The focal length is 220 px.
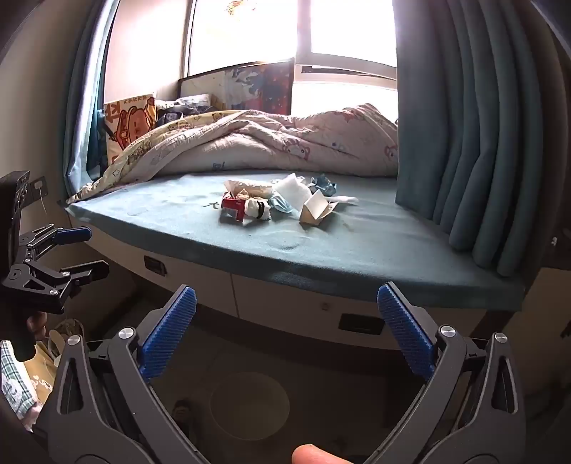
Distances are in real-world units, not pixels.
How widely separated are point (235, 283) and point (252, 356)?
2.408ft

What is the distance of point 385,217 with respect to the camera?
0.423m

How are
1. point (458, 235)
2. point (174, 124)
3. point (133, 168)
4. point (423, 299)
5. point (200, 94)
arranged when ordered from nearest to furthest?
point (423, 299) → point (458, 235) → point (133, 168) → point (174, 124) → point (200, 94)

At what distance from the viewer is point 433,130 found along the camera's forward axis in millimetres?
354

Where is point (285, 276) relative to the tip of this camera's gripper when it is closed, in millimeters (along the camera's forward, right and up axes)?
(157, -3, -30)

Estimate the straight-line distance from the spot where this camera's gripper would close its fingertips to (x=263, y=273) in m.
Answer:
0.173

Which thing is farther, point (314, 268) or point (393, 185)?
point (393, 185)

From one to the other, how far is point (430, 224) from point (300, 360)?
2.580 ft

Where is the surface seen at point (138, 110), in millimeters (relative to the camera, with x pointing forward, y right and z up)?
(714, -657, 512)

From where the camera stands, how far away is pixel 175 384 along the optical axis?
699 mm

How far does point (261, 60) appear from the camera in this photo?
0.962 m

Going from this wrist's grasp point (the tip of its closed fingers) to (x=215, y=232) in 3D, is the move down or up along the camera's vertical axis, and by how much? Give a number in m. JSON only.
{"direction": "up", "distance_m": 0.026}

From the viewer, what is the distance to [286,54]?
0.925m

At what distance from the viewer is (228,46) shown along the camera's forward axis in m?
0.980

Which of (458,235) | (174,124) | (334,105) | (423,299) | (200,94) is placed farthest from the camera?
(200,94)

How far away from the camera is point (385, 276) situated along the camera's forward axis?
25.8 cm

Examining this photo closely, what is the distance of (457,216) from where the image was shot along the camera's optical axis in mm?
302

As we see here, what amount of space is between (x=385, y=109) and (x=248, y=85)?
2.376 feet

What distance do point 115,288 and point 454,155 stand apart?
1.584 meters

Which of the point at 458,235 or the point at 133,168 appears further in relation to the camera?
the point at 133,168

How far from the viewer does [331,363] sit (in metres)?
0.790

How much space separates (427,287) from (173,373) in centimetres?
106.0

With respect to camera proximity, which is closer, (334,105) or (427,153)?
(427,153)

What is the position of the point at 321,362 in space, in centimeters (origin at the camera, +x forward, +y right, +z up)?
(80.6, 14.7, -58.1)

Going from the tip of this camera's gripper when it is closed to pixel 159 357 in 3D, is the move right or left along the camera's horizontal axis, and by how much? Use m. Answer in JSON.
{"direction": "left", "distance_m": 0.053}

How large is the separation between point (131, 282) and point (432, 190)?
1.532 meters

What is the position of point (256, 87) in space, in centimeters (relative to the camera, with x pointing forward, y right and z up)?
(99.7, -16.3, 73.1)
